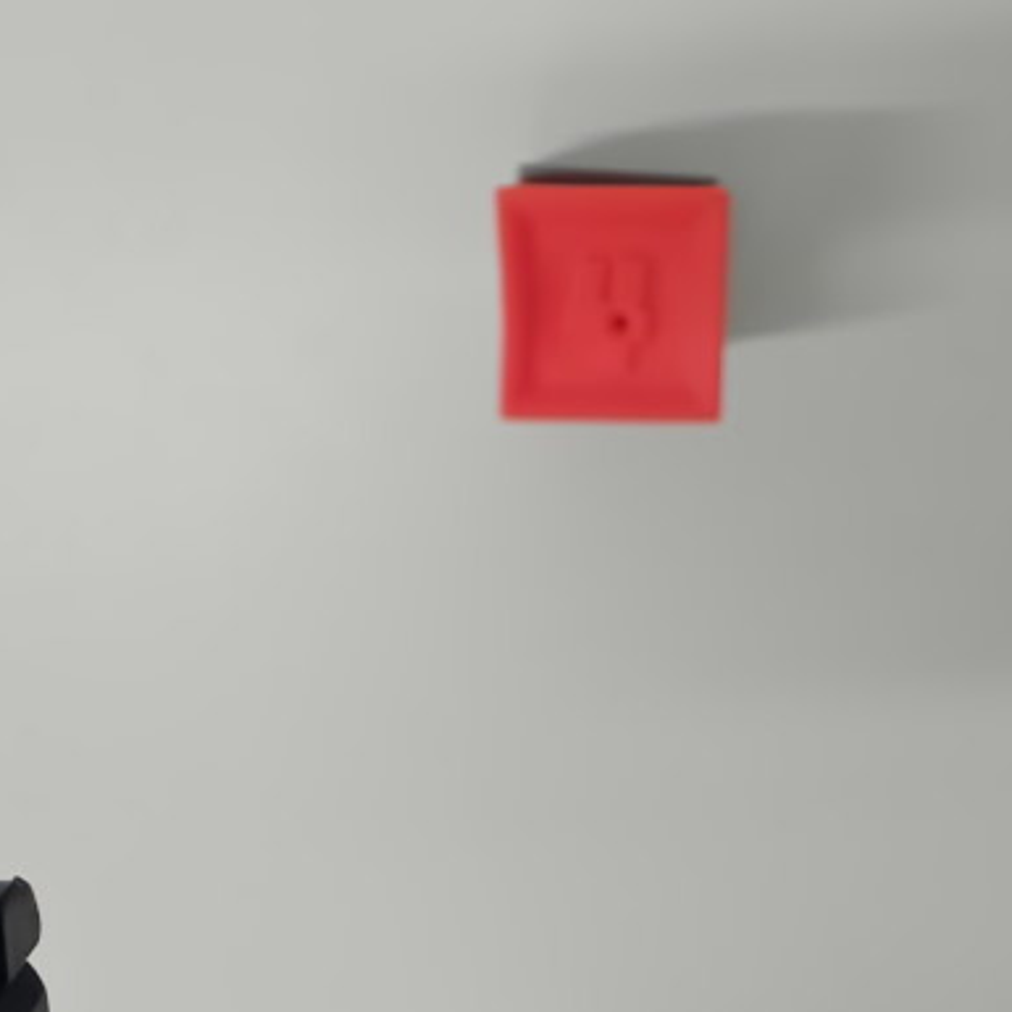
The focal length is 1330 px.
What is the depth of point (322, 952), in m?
0.481
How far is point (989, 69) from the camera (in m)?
0.399
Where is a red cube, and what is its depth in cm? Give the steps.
Location: (613, 264)
Edge pixels: (613, 182), (613, 419)
Size in the image = 419 - 182 = 237 px
True size ≈ 5.4 cm
Distance from the camera = focal length × true size / size in the image = 1330 × 5.4 / 237 = 30.3 cm
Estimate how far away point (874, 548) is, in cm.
43.9
